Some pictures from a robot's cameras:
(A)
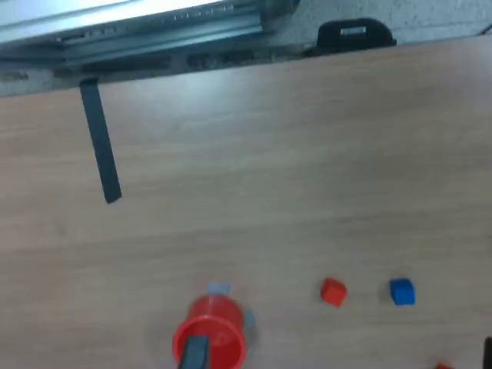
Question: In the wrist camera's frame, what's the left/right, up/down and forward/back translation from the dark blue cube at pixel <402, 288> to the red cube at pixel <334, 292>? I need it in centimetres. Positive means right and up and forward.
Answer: -8.9, -0.6, 0.3

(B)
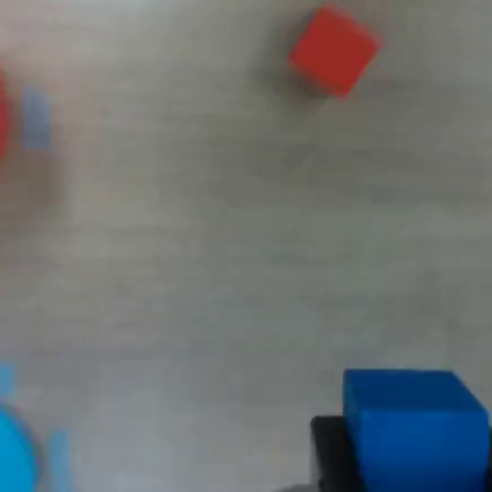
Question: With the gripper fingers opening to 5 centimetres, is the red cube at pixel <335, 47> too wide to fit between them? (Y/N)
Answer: N

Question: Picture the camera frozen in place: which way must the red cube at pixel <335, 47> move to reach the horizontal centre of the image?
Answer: left

